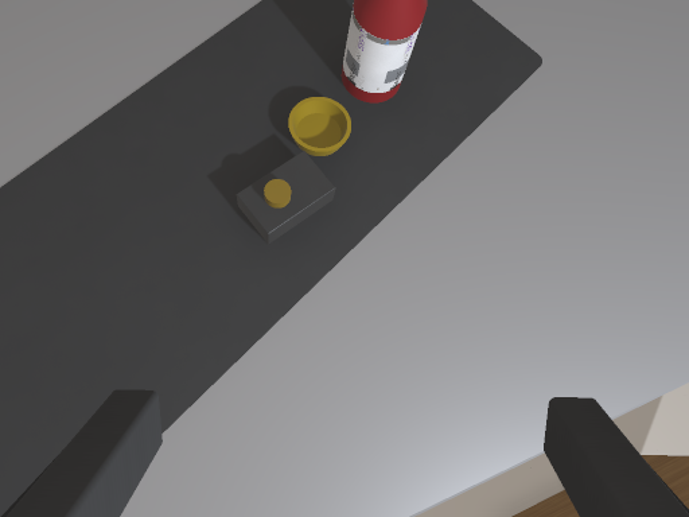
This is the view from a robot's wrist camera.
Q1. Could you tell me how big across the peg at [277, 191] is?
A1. ~2.1 cm.

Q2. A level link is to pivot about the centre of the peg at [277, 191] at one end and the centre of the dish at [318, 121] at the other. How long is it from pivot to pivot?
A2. ~7.9 cm.

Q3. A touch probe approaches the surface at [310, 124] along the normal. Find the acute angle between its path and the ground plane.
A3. ~89 deg.

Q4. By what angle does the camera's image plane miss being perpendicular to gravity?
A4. ~20 deg.

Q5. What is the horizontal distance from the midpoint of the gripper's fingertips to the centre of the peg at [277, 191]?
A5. ~18.2 cm.

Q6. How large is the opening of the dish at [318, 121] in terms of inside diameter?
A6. ~4.6 cm.

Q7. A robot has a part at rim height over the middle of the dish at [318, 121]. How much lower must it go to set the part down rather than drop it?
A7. ~1.4 cm.

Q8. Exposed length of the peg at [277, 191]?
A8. ~0.9 cm.

